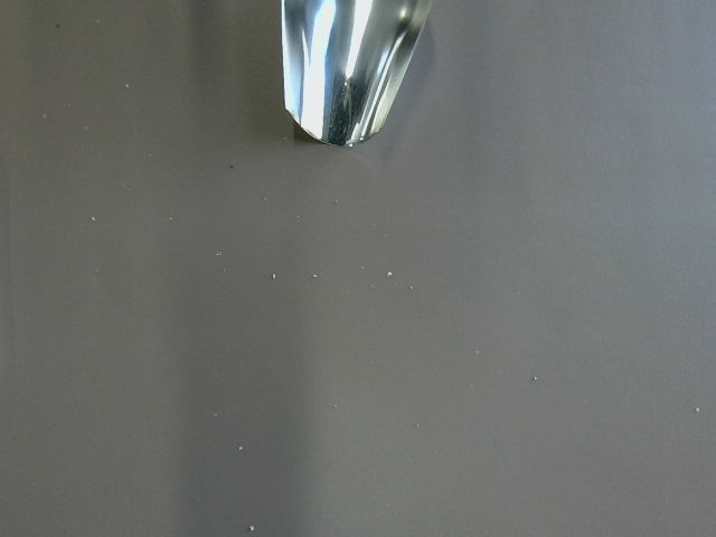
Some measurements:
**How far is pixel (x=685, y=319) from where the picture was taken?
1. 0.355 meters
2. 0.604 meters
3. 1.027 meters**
1. 0.355 meters

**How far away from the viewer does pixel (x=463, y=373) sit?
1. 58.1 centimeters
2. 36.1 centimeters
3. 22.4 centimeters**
2. 36.1 centimeters

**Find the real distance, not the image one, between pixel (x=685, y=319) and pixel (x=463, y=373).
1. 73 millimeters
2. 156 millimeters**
2. 156 millimeters

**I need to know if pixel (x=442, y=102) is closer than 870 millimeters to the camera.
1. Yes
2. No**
1. Yes

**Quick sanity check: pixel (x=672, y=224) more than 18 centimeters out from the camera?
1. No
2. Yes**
2. Yes

